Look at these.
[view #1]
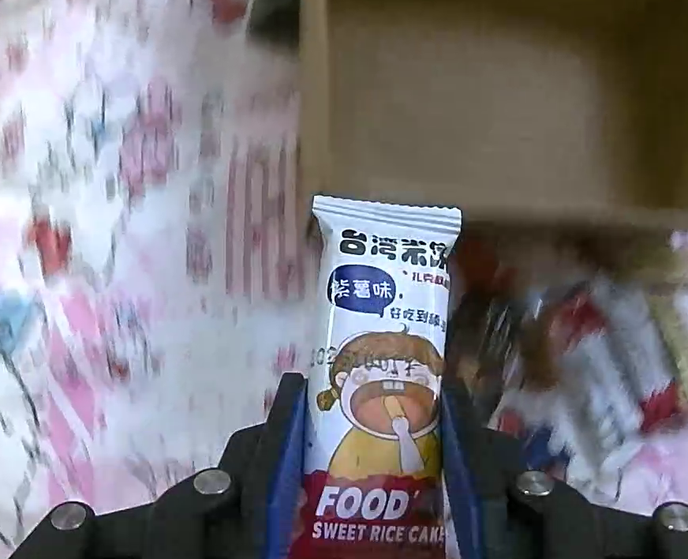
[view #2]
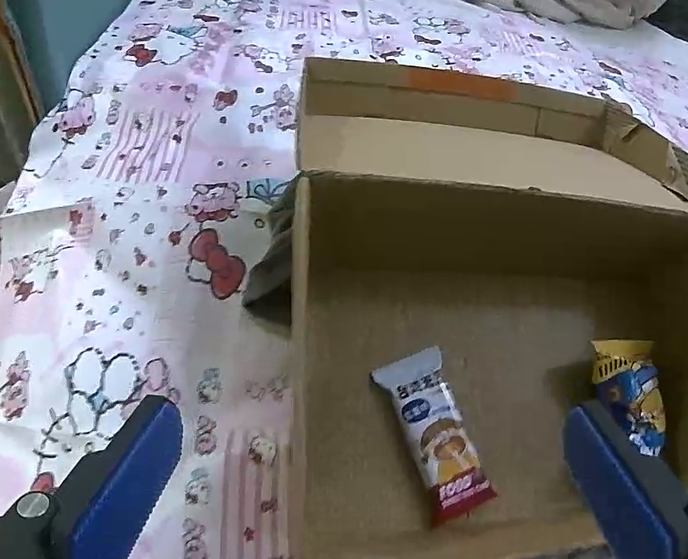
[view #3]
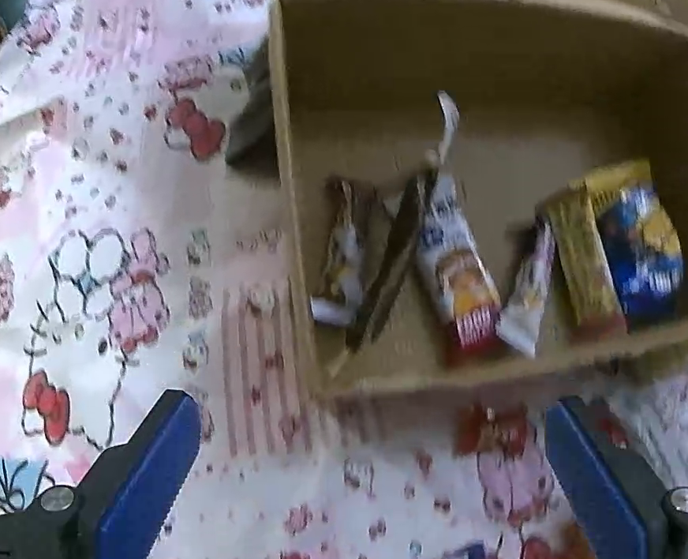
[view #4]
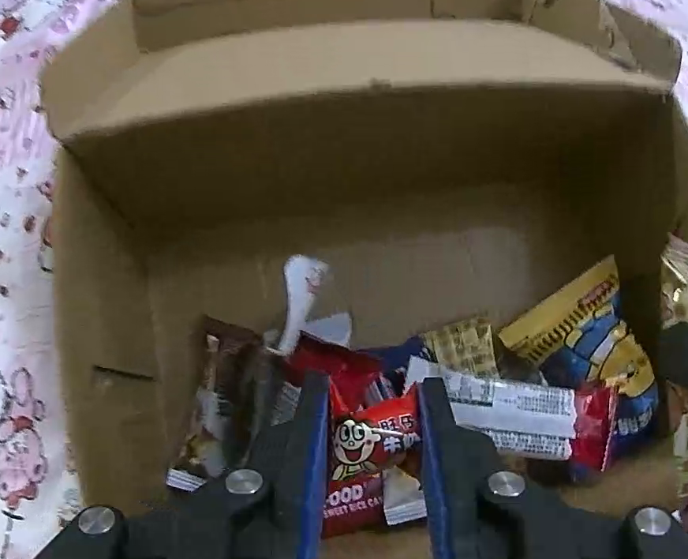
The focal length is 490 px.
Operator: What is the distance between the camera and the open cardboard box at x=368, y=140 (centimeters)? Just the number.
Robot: 20.1
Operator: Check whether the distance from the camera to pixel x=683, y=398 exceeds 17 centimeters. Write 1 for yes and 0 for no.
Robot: 0
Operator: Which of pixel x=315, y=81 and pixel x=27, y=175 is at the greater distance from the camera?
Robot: pixel x=27, y=175
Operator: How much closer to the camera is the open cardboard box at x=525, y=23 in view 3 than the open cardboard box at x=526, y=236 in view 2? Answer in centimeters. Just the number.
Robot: 6.0
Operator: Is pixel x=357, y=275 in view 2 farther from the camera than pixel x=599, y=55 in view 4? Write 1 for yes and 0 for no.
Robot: 1
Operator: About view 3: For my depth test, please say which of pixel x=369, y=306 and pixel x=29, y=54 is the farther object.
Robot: pixel x=29, y=54
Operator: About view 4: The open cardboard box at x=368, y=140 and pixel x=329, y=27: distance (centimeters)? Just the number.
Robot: 11.9
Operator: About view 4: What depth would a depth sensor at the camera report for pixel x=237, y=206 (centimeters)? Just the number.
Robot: 23.9
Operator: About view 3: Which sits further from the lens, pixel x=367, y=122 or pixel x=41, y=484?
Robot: pixel x=367, y=122
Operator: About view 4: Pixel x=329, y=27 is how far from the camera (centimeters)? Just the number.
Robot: 26.9
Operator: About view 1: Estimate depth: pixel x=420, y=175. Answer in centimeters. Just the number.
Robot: 28.3
